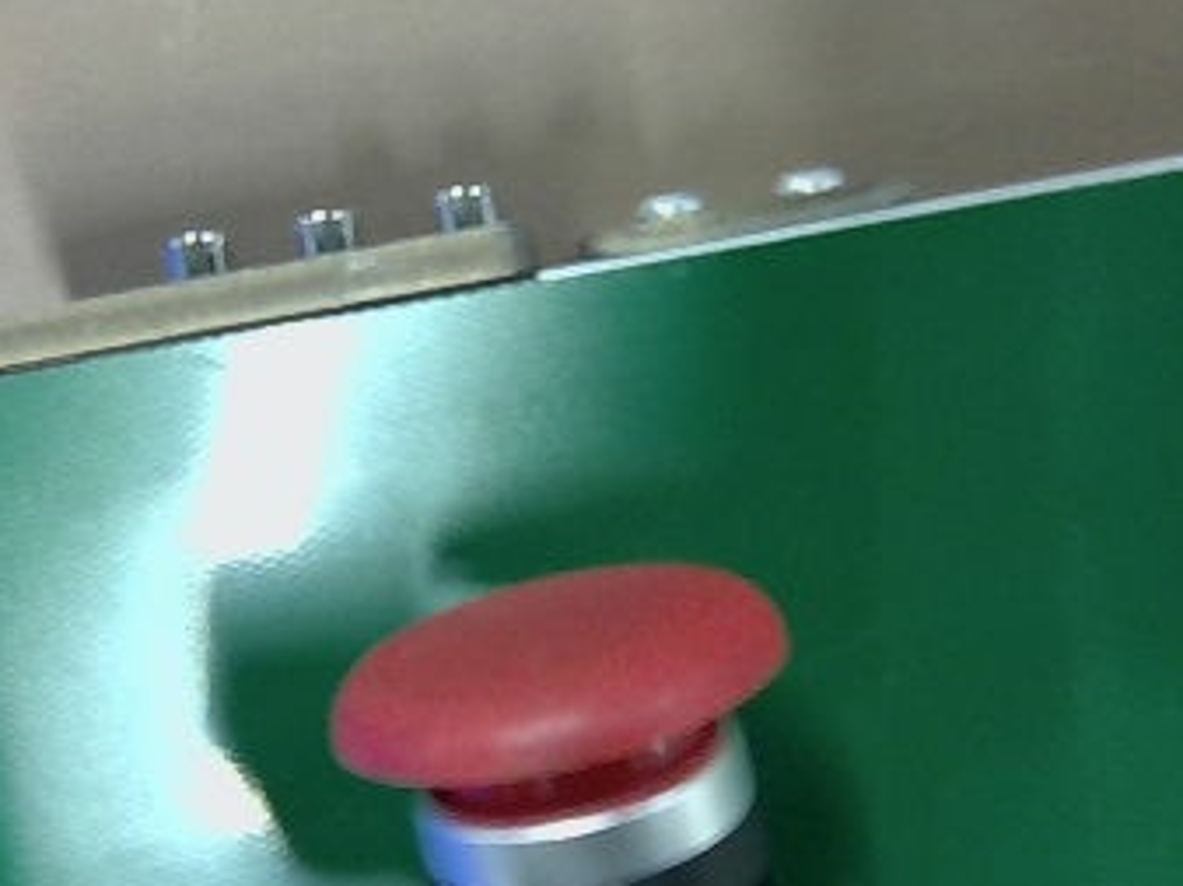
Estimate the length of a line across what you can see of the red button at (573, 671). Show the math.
Physical span ≈ 4.0 cm
Endpoints: (334, 731), (779, 620)
Span in pixels = √((779 - 334)² + (731 - 620)²) = 459 px
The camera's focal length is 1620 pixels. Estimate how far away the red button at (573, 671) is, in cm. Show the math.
Distance = focal length × physical span / span in pixels = 1620 × 4.0 / 459 = 14.1 cm
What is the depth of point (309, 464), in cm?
16.9
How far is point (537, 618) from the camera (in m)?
0.145
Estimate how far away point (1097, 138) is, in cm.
23.1
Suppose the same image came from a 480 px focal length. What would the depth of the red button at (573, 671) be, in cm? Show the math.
Distance = focal length × physical span / span in pixels = 480 × 4.0 / 459 = 4.2 cm
